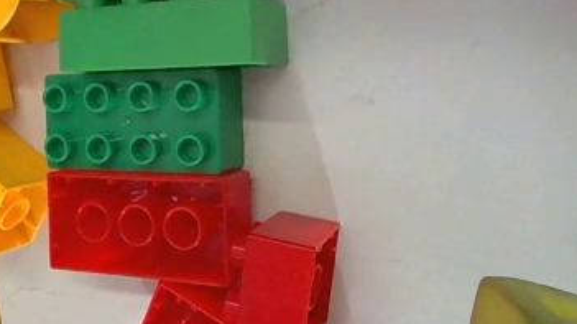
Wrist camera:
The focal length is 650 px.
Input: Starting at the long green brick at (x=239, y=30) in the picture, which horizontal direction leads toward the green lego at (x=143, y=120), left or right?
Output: Left.
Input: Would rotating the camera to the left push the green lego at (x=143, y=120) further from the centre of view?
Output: No.
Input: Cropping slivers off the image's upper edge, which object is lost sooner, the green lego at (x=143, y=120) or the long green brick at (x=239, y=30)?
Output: The long green brick.
